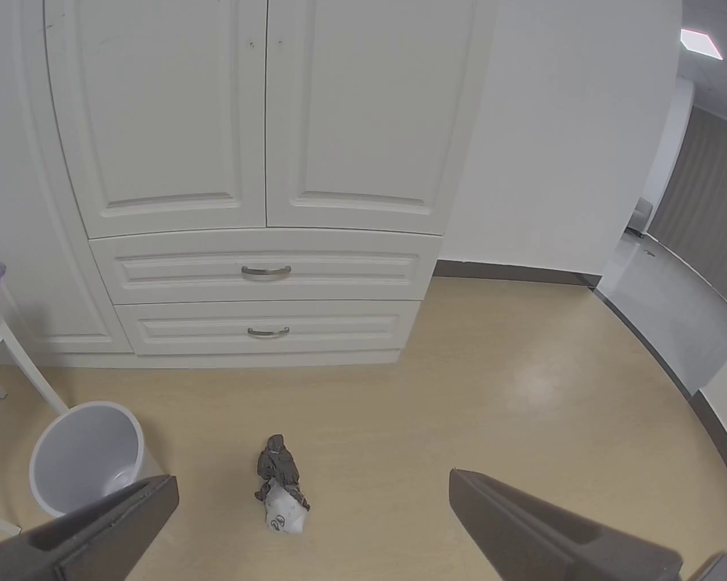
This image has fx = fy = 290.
### Find the distance between the point at 384,236 and the camera. (Unit: inches) No need to be exact. Format: JSON
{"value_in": 26}

### Identify the one closer to the camera: the point at 218,516 or the point at 112,280. Format: JSON
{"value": "point at 218,516"}

### i need the depth for the point at 238,81
(Unit: inches) No need to be exact. Format: JSON
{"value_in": 16}

### Is distance camera to the point at 247,95 smaller than 41 in? Format: JSON
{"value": true}

### Find the distance between the point at 503,257 and the camera. (Unit: inches) No need to be exact. Format: JSON
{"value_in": 59}

### Could you estimate how far the point at 222,392 is from the camera? (Unit: inches) No need to be exact. Format: JSON
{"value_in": 28}

### Kindly provide the distance between the point at 222,392 and the point at 384,236. (Unit: inches) No need to be exact. Format: JSON
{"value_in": 23}

